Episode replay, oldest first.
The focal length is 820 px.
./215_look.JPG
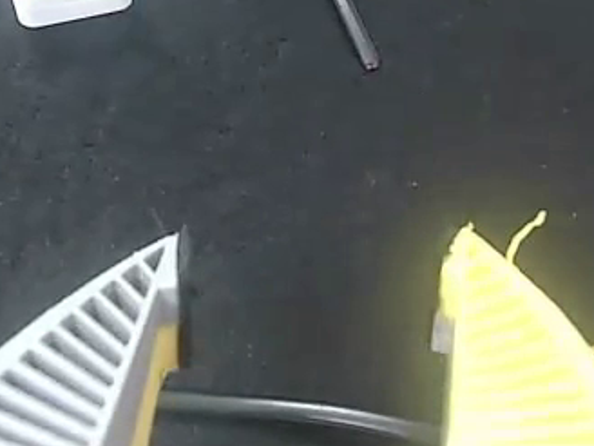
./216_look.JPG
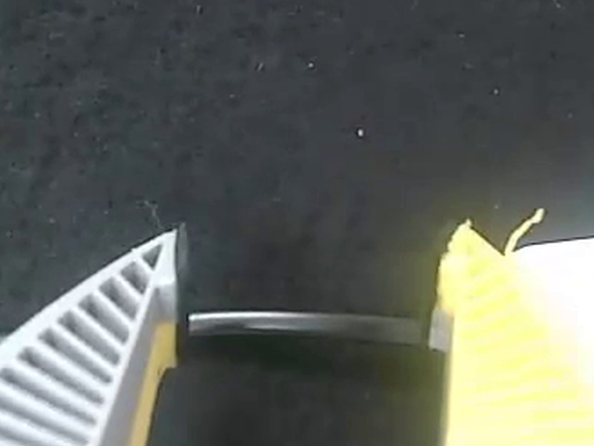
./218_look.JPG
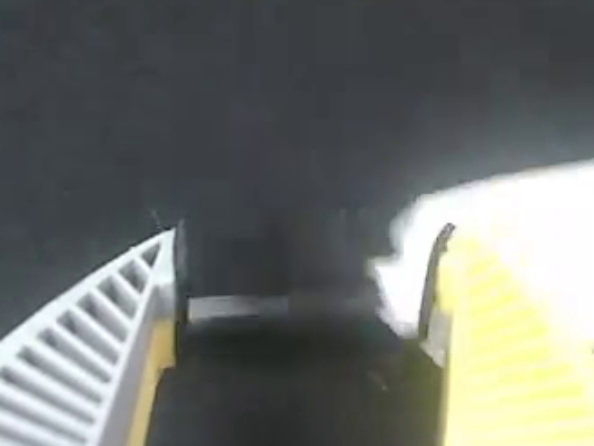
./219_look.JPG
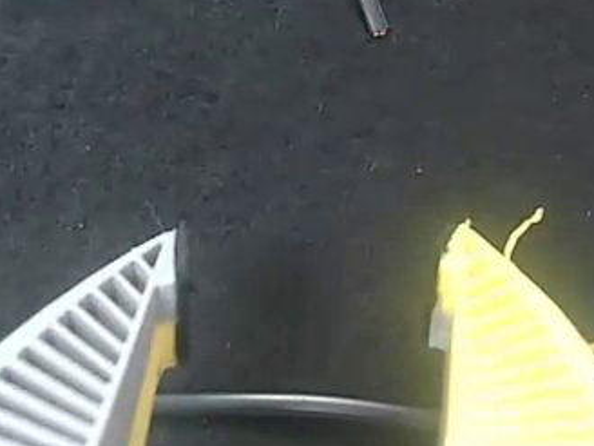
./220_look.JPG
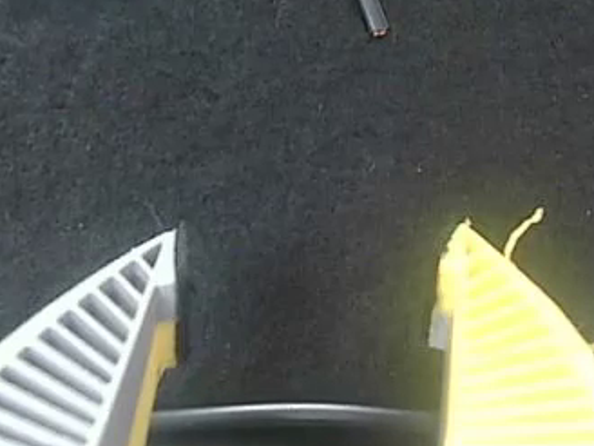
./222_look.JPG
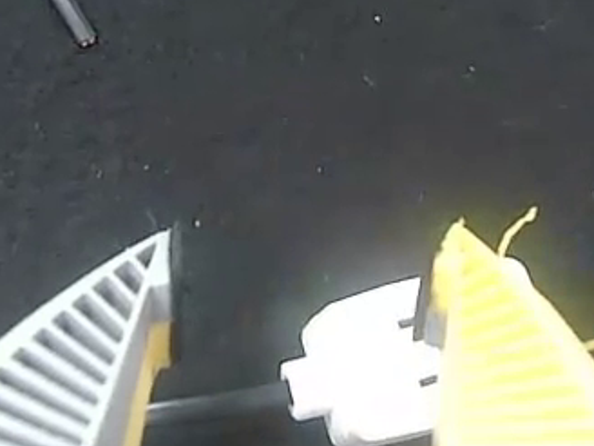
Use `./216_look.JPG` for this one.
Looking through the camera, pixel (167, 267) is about 12 cm away.
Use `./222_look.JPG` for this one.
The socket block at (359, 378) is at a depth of 16 cm.
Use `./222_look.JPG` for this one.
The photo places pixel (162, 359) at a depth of 12 cm.
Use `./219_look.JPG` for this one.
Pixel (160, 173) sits 18 cm from the camera.
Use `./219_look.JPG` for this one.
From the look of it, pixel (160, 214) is 17 cm from the camera.
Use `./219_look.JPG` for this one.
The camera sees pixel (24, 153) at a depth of 17 cm.
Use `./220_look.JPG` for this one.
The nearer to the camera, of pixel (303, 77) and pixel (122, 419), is pixel (122, 419).
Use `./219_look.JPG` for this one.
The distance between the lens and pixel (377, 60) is 20 cm.
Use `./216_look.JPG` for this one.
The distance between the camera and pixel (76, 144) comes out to 16 cm.
